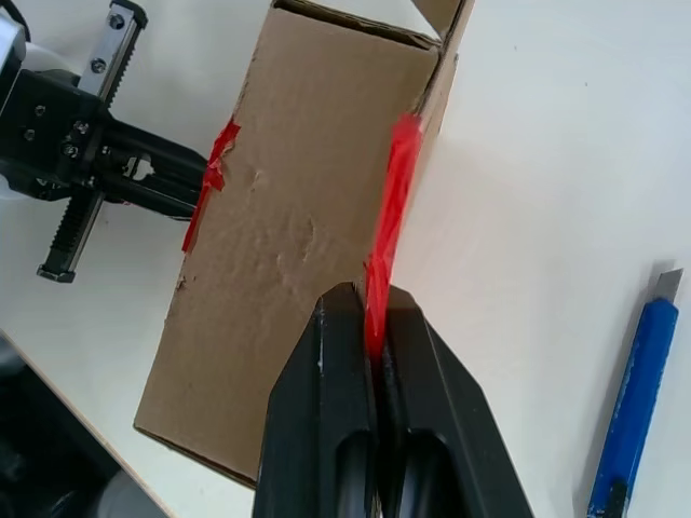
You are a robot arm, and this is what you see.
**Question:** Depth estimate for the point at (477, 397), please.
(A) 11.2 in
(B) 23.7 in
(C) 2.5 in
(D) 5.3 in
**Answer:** (C)

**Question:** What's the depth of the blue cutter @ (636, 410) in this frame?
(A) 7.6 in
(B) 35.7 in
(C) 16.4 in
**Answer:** (A)

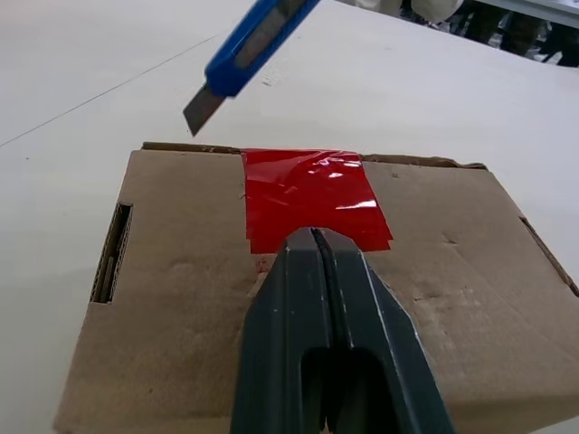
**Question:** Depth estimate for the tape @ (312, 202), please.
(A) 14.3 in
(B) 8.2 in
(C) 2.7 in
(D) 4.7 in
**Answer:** (D)

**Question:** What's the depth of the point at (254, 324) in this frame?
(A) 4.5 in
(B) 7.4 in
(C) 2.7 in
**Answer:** (C)

